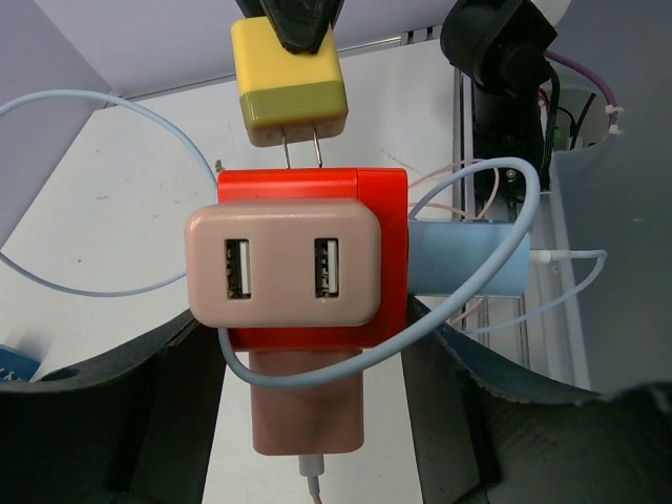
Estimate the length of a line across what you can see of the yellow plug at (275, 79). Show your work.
Actual size ≈ 4.0 cm
Edge pixels: (238, 86), (340, 69)
Size in the image = √((340 - 238)² + (86 - 69)²) = 103 px
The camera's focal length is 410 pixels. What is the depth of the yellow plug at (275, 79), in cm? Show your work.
Depth = focal length × actual size / size in the image = 410 × 4.0 / 103 = 15.9 cm
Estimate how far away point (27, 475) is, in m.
0.054
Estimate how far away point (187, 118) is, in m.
0.684
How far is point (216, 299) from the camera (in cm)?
8.9
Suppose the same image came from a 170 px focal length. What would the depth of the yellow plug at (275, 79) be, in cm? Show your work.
Depth = focal length × actual size / size in the image = 170 × 4.0 / 103 = 6.6 cm
